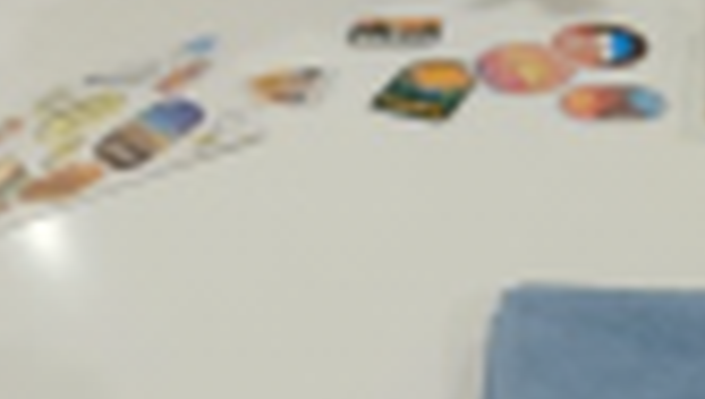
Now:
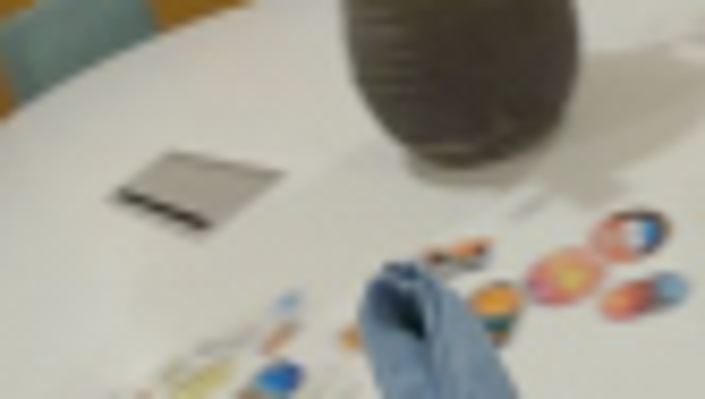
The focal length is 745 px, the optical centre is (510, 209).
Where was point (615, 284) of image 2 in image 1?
[580, 85]
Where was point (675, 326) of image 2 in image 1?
[644, 136]
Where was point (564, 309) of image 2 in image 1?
[518, 97]
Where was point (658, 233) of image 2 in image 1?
[633, 50]
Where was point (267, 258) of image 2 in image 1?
[184, 5]
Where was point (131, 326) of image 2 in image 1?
[18, 55]
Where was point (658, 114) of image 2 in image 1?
out of view
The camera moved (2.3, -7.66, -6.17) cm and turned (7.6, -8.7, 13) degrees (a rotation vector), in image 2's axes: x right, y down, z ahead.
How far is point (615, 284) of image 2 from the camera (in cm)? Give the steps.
Same point in image 1: (580, 85)
Lens distortion: small
With the camera's turn undone = (580, 85) rotated by (-7.6, 8.7, -13) degrees = (675, 157)
Shift in y = 157 - 284 = -127 px
Pixels from centre = 157 - 209 = -52 px
Depth = (focal length * move down - pixels from centre * move ahead) / shift = (745 * (-7.66) - (-52) * (-6.17)) / (-127) = (-5706.7 - 320.84) / (-127) = -6027.54 / (-127) = 47.5 cm
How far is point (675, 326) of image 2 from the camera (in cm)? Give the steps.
Same point in image 1: (644, 136)
Lens distortion: small
With the camera's turn undone = (644, 136) rotated by (-7.6, 8.7, -13) degrees = (753, 191)
Shift in y = 191 - 326 = -135 px
Pixels from centre = 191 - 209 = -18 px
Depth = (focal length * move down - pixels from centre * move ahead) / shift = (745 * (-7.66) - (-18) * (-6.17)) / (-135) = (-5706.7 - 111.06) / (-135) = -5817.76 / (-135) = 43.1 cm
